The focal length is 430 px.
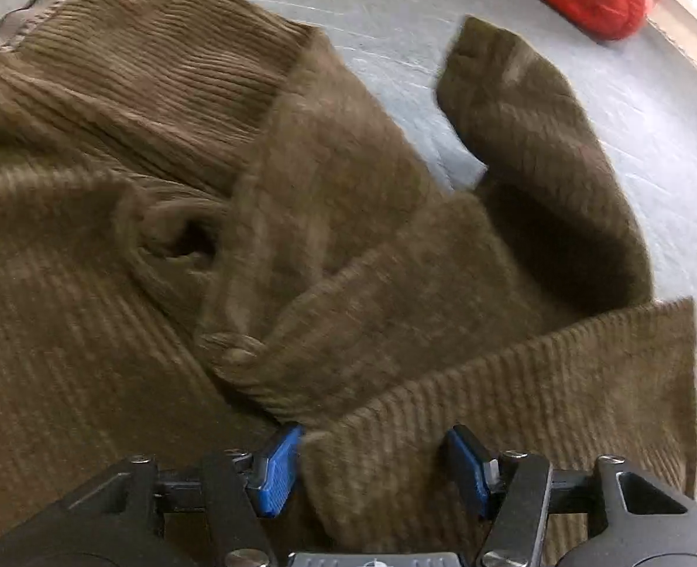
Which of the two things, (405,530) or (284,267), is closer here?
(405,530)

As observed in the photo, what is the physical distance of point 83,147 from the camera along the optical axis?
0.18 metres

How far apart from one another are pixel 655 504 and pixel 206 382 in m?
0.13

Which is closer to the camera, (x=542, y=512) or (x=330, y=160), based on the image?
(x=542, y=512)

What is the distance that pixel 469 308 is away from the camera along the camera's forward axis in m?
0.19

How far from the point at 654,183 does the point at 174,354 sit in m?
0.46

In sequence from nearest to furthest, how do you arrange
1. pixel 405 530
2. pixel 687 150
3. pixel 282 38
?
pixel 405 530
pixel 282 38
pixel 687 150

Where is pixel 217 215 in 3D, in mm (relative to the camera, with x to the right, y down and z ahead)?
(-48, -25, 155)

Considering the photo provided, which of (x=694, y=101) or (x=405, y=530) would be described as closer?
(x=405, y=530)

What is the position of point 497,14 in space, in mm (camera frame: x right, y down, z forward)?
(168, -333, 444)

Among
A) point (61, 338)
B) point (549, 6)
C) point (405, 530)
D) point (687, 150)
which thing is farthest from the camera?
point (549, 6)

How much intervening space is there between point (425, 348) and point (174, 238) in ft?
0.35

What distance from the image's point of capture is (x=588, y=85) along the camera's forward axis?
0.42 metres

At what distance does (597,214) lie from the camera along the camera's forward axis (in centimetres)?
16.1

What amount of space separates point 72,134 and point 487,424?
0.749ft

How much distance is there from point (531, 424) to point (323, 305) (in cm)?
8.1

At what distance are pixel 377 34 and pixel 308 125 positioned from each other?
0.790ft

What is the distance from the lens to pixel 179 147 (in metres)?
0.19

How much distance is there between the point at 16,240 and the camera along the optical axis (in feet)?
0.53

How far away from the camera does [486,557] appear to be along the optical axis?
54 millimetres

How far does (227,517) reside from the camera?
68 millimetres

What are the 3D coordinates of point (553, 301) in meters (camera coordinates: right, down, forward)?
(0.104, 0.007, 0.208)

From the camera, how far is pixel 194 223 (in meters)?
0.15
